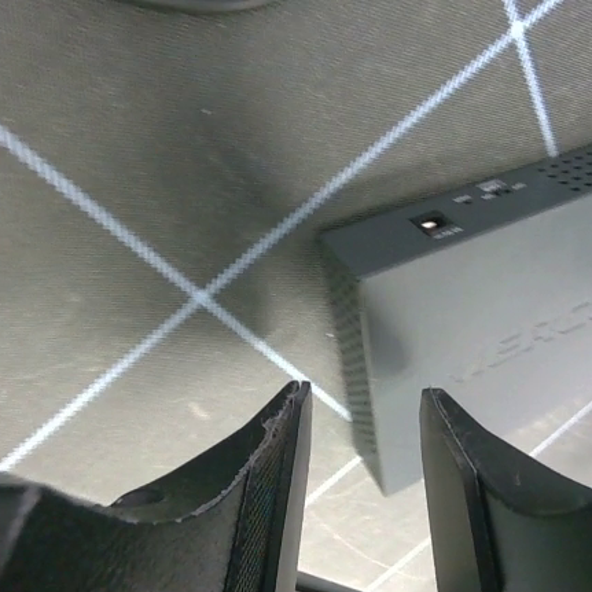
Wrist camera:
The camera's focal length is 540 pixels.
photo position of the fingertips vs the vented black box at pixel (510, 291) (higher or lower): Lower.
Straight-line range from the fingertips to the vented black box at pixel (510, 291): 2.1 in.
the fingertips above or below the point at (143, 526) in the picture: Above.
